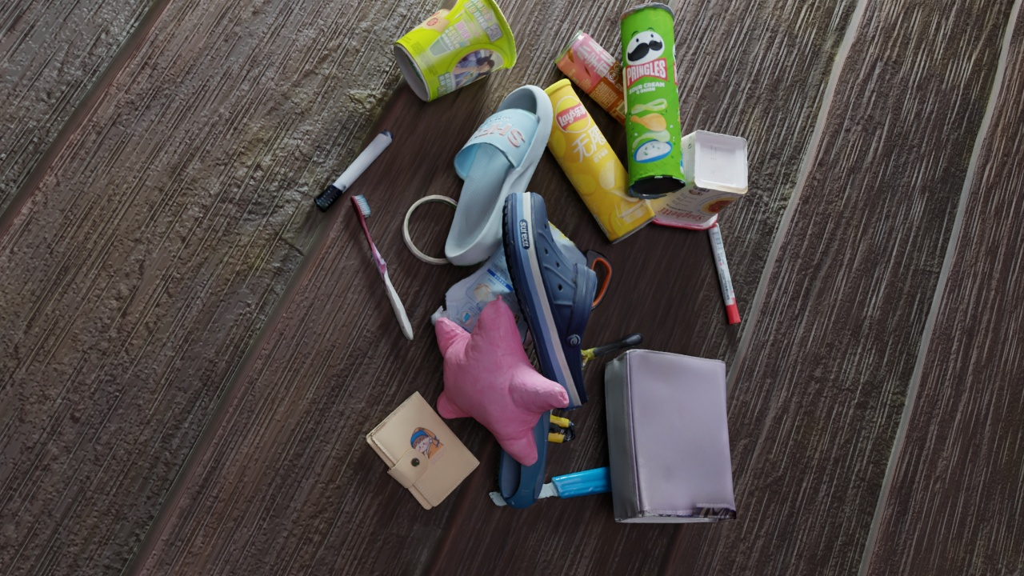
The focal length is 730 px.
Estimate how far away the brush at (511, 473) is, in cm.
84.9
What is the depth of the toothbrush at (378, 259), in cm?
88.1
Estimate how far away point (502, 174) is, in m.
0.844
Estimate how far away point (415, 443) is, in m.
0.842
